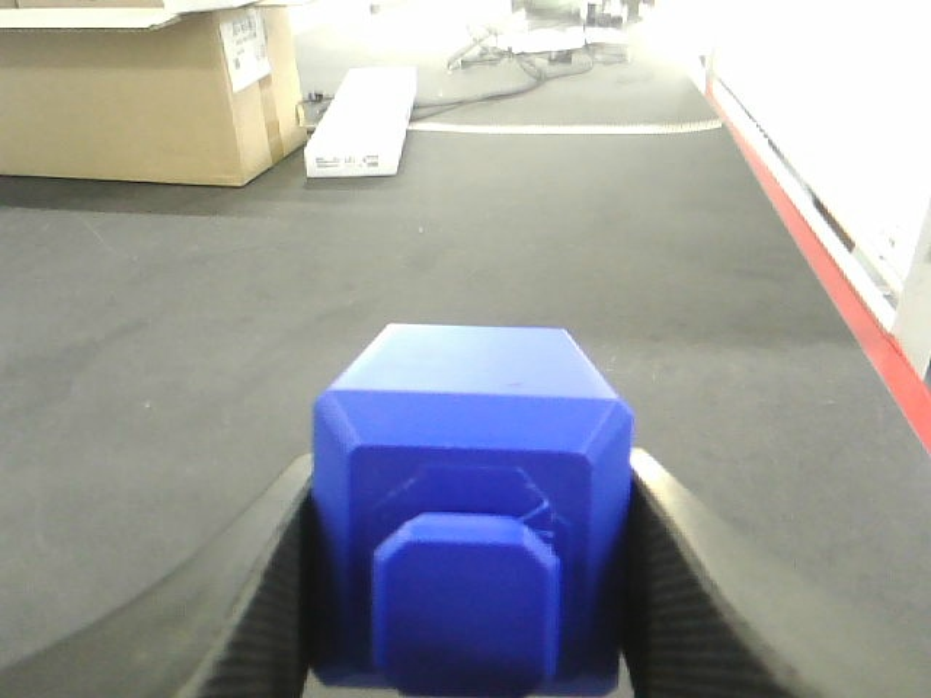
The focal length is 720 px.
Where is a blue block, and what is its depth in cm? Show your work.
Position in the image: (496, 422)
Edges: (314, 507), (624, 515)
Apparent size = √((624 - 314)² + (515 - 507)²) = 310 px
True size ≈ 4.4 cm
Distance = focal length · true size / apparent size = 720 · 4.4 / 310 = 10.2 cm
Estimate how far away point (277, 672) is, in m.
0.088
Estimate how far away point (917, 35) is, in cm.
67.1
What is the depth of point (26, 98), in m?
1.055
